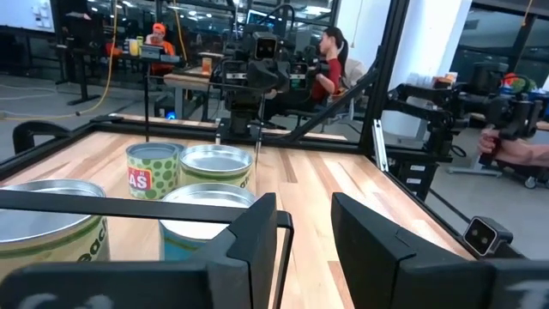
My fingers vs the silver lid @ (23, 224): how far apart, left to right? In m, please.
Answer:
0.138 metres left
What is the depth gap between the gripper fingertips and the silver lid @ (23, 224), along the approach direction only? In m, please.
Answer:
0.022 metres
How far up or down in the gripper frame must the TCP shift to be aligned with the silver lid @ (23, 224)? In m, please.
Answer:
0.024 metres down
